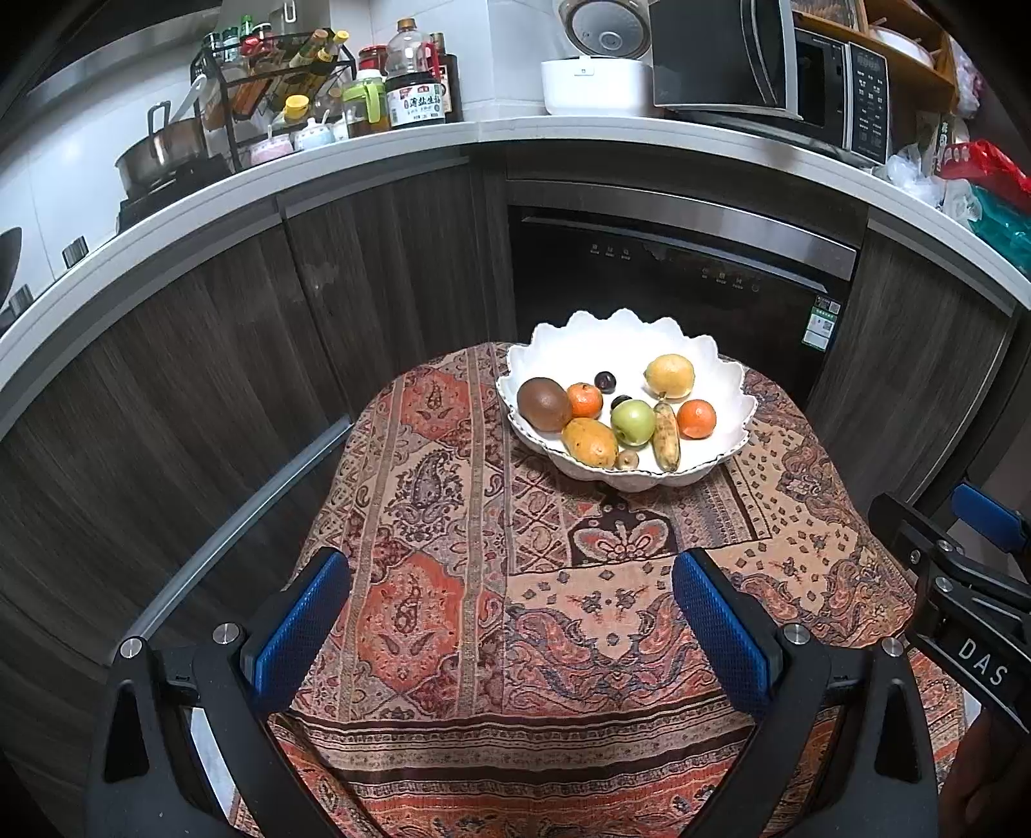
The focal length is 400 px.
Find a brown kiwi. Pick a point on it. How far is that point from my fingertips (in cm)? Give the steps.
Where the fingertips would meet: at (509, 540), depth ≈ 13.1 cm
Brown kiwi: at (543, 403), depth ≈ 39.8 cm
Forward = object depth − fingertip depth = 39.8 − 13.1 = 26.7 cm
Right of the fingertips ≈ 3.4 cm
Down from the fingertips ≈ -6.9 cm
Total distance = √(forward² + right² + down²) = √(26.7² + 3.4² + (-6.9)²) = 27.8 cm
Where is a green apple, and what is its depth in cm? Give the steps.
Location: (632, 423)
Edges: (633, 399), (633, 447)
Apparent size = 447 − 399 = 48 px
True size ≈ 5.0 cm
Depth = focal length × true size / apparent size = 400 × 5.0 / 48 = 41.7 cm
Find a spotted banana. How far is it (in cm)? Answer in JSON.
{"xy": [667, 435], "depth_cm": 38.9}
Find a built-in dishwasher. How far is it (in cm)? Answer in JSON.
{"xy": [677, 283], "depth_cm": 56.2}
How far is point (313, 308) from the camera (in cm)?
45.6
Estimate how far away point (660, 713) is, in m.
0.225
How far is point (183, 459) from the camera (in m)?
0.356
